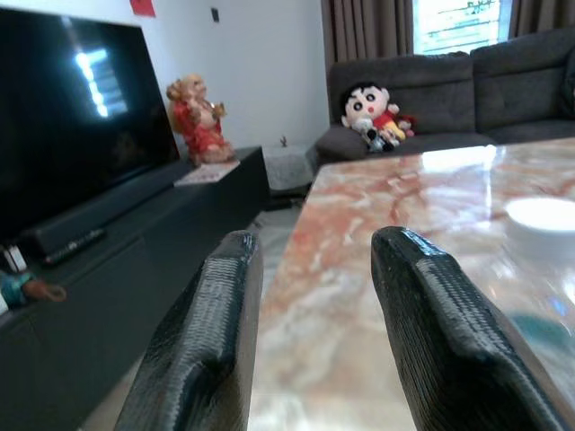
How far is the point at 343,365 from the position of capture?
0.888 feet

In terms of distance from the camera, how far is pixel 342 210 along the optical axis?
551 mm

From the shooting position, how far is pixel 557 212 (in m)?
0.150

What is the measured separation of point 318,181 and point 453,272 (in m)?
0.647

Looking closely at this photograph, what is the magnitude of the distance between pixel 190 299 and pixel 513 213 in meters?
0.143

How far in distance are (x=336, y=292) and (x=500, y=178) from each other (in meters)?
0.369

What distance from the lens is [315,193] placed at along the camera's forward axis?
64.7cm

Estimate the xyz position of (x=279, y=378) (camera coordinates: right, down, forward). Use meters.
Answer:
(-0.008, 0.123, 0.270)

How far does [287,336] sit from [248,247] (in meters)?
0.251

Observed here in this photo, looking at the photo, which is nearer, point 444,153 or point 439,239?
point 439,239

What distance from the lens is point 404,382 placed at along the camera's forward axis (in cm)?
7.8

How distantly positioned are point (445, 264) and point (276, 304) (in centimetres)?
30.1

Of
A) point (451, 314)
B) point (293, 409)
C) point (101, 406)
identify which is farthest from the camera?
point (101, 406)

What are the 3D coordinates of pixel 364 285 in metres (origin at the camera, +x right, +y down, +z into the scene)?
(0.073, 0.072, 0.360)

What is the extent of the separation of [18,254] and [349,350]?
0.991 m

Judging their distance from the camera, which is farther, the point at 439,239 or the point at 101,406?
the point at 101,406

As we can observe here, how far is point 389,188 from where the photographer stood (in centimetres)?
60.3

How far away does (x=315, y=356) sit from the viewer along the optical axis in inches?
11.19

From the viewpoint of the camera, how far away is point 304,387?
0.849ft

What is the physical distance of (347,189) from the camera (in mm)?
637

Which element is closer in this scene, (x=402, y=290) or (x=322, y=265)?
(x=402, y=290)

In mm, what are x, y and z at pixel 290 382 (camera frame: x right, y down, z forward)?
(0, 124, 264)

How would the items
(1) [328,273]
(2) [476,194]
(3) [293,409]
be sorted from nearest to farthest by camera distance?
1. (3) [293,409]
2. (1) [328,273]
3. (2) [476,194]
